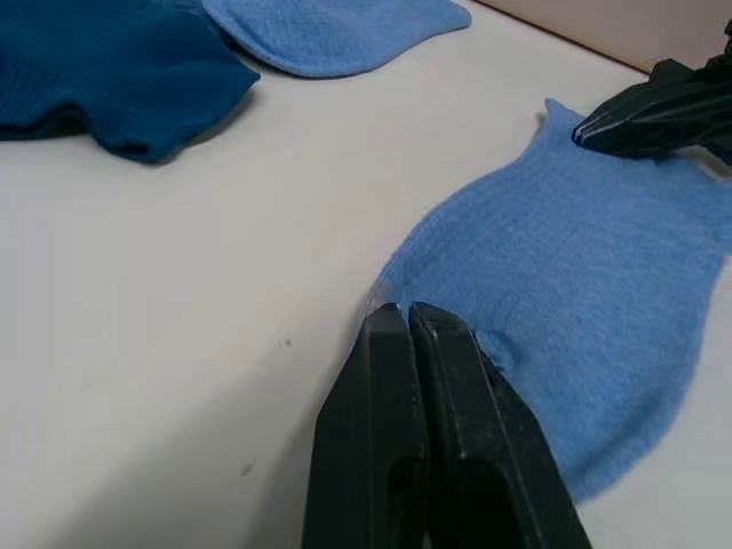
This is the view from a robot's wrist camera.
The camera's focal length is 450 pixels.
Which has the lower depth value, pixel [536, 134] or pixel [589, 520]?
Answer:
pixel [589, 520]
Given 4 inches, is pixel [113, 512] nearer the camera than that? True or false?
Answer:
true
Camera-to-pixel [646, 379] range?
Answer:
about 4.3 inches
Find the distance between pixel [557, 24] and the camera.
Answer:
about 13.0 inches
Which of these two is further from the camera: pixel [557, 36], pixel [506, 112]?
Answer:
pixel [557, 36]
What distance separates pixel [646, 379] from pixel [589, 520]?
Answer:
about 1.6 inches
